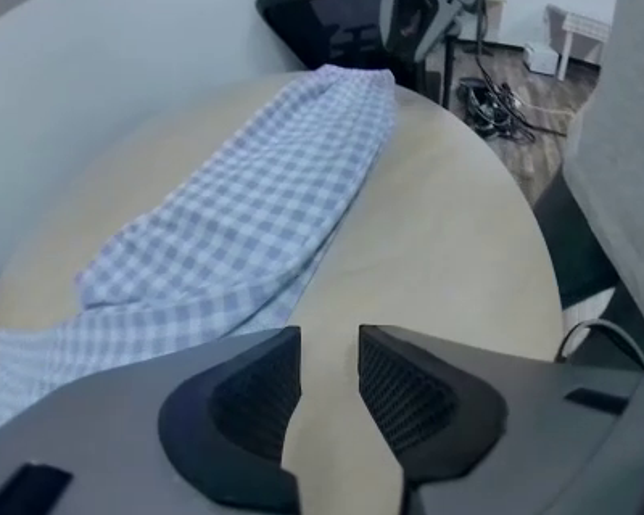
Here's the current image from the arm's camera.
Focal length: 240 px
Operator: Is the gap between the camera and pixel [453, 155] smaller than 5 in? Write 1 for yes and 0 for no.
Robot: 0
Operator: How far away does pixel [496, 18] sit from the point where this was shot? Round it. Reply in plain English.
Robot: I'd say 68 in.
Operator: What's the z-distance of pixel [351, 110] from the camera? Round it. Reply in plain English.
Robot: Close to 11 in.
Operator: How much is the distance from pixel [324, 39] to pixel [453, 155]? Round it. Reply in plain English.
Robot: Around 24 in.
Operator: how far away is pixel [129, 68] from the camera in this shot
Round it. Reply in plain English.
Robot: The camera is 25 in from pixel [129, 68].
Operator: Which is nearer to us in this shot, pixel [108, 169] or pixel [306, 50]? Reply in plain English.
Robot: Pixel [108, 169] is in front.
